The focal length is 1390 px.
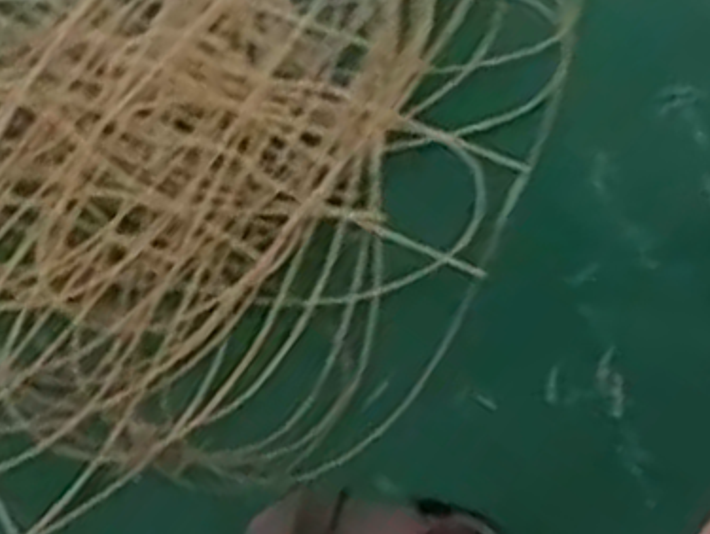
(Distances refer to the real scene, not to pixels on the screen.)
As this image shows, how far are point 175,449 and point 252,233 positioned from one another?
0.254 meters

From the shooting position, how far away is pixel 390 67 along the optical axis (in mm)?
1601

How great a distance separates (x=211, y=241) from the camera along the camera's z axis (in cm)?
148.4

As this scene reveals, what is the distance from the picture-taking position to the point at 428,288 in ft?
4.797

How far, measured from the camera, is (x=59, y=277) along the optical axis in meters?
1.461

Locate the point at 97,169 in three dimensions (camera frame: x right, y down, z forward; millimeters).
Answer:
(-282, -107, 1511)

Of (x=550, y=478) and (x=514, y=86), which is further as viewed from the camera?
(x=514, y=86)

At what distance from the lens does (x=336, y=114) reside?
5.155 ft

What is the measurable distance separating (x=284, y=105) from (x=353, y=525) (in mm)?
491

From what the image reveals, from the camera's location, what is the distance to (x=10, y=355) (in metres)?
1.405

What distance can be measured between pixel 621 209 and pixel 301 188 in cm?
34.6

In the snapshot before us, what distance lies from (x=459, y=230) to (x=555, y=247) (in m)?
0.102

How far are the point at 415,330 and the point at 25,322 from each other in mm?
404

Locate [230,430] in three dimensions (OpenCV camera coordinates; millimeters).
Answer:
(-125, 164, 1401)

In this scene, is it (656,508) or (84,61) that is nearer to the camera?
(656,508)

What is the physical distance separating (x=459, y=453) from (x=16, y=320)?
0.470 m

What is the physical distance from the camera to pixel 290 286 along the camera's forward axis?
1461 millimetres

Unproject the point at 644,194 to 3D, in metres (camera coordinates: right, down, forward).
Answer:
(0.312, -0.080, 1.565)

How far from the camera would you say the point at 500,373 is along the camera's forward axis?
144.4cm

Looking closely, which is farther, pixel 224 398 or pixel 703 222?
pixel 703 222

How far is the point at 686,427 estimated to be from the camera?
1.513m
